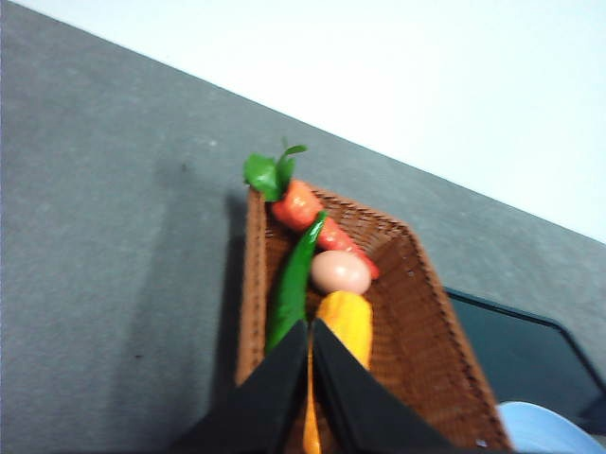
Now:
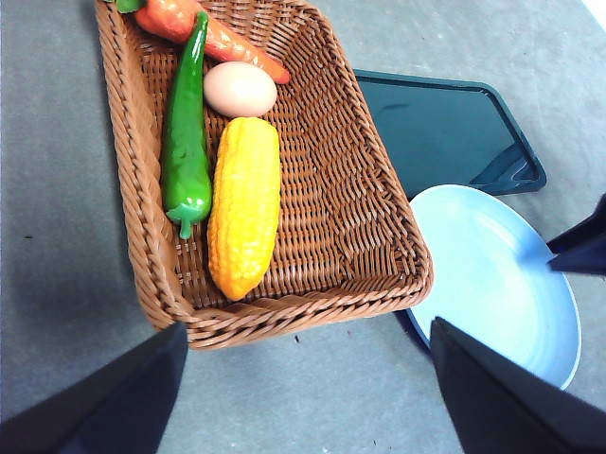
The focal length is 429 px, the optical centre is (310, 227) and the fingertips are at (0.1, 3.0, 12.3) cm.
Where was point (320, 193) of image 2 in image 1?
[401, 381]
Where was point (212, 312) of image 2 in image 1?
out of view
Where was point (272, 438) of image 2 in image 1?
out of view
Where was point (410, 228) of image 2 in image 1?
[499, 428]
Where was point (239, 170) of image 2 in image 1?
[336, 331]
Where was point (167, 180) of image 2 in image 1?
[271, 329]
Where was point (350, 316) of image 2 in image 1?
out of view
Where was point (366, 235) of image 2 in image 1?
[449, 431]
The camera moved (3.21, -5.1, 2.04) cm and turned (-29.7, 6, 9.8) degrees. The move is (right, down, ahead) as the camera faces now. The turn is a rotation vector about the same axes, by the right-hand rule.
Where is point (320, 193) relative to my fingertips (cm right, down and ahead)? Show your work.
Match in image 1: (401, 381)
Lens distortion: small
With the camera's turn undone = (401, 381) rotated by (29.7, -6, -9.8) degrees = (356, 139)
Disparity in y = 139 - 193 = -54 px
Pixels from centre = 139 - 227 = -88 px
Depth = (focal length * move down - pixels from centre * move ahead) / disparity = (429 * (-5.1) - (-88) * 2.04) / (-54) = (-2187.9 - (-179.52)) / (-54) = -2008.38 / (-54) = 37.2 cm
Right of the camera = (x - centre x) * depth / focal length = (320 - 310) * 37.2 / 429 = 0.9 cm
Down from the camera = (y - centre y) * depth / focal length = (193 - 227) * 37.2 / 429 = -2.9 cm
Offset = (right, down, depth) - fingertips = (0.9, -2.9, 37.2) - (0.1, 3.0, 12.3) = (0.8, -5.9, 24.9) cm
Would closing now pinch that exact spot? no
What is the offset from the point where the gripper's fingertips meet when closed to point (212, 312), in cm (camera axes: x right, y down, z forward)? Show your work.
Match in image 1: out of view, so can't triangulate
Depth by eye ≈ 24.0 cm
Right of the camera = (x - centre x) * depth / focal length = (212 - 310) * 24.0 / 429 = -5.5 cm
Down from the camera = (y - centre y) * depth / focal length = (312 - 227) * 24.0 / 429 = 4.8 cm
Offset = (right, down, depth) - fingertips = (-5.5, 4.8, 24.0) - (0.1, 3.0, 12.3) = (-5.6, 1.8, 11.7) cm
Would closing now pinch that exact spot? no
